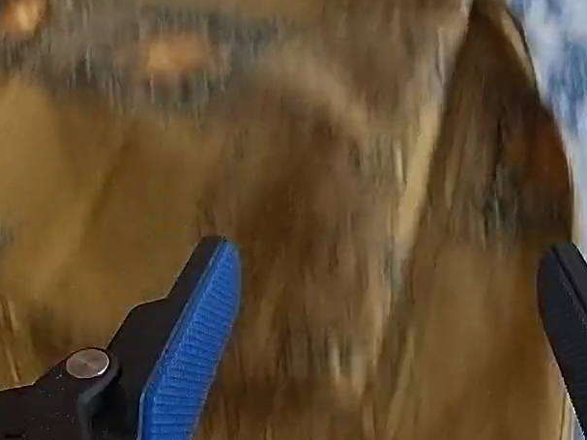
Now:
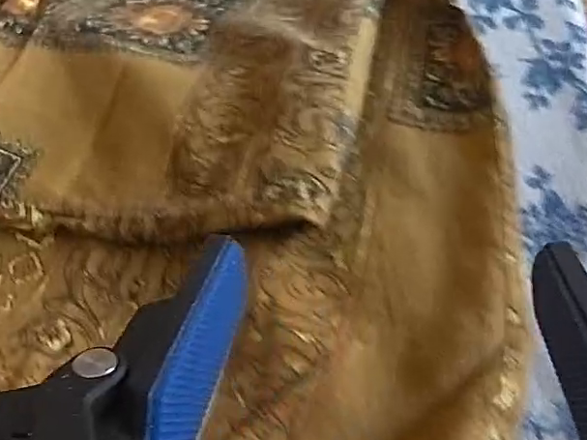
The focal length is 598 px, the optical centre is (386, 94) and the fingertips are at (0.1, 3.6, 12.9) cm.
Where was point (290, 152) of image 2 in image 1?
[323, 296]
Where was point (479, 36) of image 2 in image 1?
[559, 129]
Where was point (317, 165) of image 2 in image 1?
[356, 319]
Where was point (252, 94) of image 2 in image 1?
[280, 187]
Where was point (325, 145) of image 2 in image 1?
[367, 288]
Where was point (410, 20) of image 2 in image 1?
[479, 90]
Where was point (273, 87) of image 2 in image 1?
[307, 183]
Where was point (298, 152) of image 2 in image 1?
[333, 297]
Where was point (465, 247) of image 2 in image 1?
[517, 413]
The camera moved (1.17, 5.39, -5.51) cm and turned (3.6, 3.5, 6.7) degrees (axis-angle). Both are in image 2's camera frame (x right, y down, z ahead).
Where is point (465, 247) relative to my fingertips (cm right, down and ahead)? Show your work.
Match in image 1: (517, 413)
Lens distortion: too large to triangulate
Estimated depth ≈ 20.0 cm
Right of the camera ≈ 2.7 cm
Down from the camera ≈ 5.3 cm
From the fingertips = (right, down, depth) − fingertips = (2.7, 5.3, 20.0) − (0.1, 3.6, 12.9) = (2.6, 1.7, 7.1) cm
Between the fingers? no
